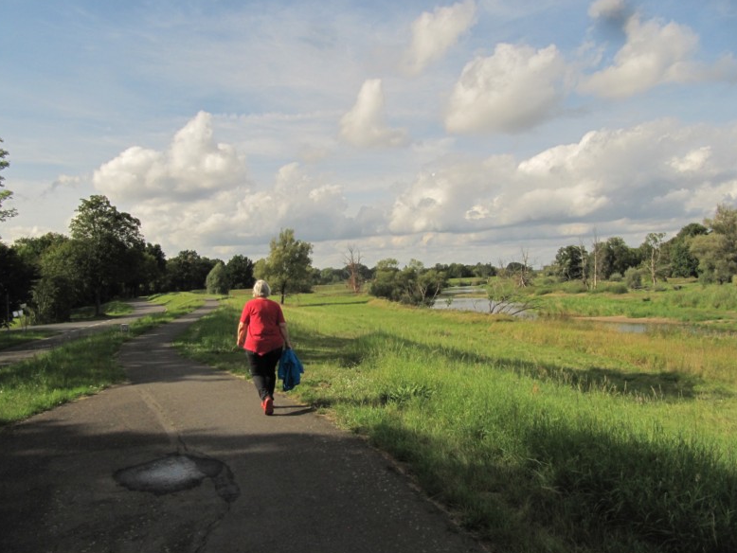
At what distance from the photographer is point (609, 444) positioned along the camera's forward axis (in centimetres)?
467

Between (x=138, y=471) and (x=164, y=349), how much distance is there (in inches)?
451

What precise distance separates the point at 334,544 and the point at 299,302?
68844 millimetres

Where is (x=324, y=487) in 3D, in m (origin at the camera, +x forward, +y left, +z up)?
(4.40, 0.39, -1.84)

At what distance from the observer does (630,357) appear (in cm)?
2143

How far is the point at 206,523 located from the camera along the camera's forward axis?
3.78m

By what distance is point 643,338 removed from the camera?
2602cm

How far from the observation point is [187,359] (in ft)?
43.0

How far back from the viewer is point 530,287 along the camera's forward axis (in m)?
68.5

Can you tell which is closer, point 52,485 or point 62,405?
point 52,485

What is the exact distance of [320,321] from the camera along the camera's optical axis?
30.4 m

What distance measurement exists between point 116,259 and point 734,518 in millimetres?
53757

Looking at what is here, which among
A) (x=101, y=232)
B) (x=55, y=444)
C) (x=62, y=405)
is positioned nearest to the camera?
(x=55, y=444)

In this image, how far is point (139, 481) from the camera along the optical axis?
15.2 feet

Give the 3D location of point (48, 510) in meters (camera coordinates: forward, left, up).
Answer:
(4.07, 2.59, -1.90)

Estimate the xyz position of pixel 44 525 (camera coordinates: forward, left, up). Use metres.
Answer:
(3.83, 2.47, -1.90)

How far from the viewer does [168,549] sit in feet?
11.2

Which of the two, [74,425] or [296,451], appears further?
[74,425]

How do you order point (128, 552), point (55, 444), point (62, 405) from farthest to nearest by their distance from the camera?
point (62, 405) → point (55, 444) → point (128, 552)

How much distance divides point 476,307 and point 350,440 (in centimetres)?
5222

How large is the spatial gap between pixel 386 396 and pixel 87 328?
28.9 meters

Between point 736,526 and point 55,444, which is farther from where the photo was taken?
point 55,444

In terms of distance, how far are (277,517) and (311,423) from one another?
8.35 ft
